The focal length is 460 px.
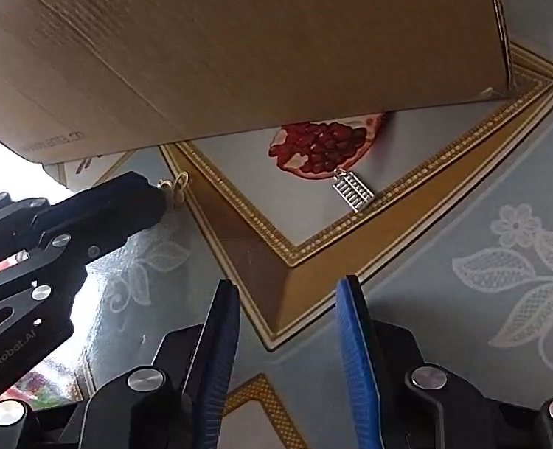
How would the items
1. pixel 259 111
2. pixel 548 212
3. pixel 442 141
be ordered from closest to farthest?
1. pixel 548 212
2. pixel 442 141
3. pixel 259 111

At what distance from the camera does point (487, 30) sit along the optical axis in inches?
4.21

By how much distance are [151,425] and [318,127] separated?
0.405ft

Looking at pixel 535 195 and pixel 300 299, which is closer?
pixel 535 195

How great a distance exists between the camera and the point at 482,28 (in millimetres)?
107

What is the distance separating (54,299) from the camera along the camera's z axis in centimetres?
13.1

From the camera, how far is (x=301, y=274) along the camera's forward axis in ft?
0.467

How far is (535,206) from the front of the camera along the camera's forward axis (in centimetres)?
11.2

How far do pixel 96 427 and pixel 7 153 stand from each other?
0.337 m

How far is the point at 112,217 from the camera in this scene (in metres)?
0.168

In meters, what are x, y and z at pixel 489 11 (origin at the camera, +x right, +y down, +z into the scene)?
(0.056, -0.055, 0.101)

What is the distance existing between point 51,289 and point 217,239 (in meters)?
0.063

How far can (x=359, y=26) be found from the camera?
0.118 meters

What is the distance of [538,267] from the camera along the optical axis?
4.12 inches

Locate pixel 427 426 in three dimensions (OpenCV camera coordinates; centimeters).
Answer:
(2.7, 3.7, 7.3)

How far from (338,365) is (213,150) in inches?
4.27

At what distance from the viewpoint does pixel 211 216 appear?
6.83 inches

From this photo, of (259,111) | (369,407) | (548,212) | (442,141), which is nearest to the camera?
(369,407)

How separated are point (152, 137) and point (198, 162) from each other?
0.032 m

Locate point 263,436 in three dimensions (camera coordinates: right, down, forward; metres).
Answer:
(-0.004, 0.063, 0.123)

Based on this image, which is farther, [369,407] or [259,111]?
[259,111]

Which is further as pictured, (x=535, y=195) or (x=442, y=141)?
(x=442, y=141)
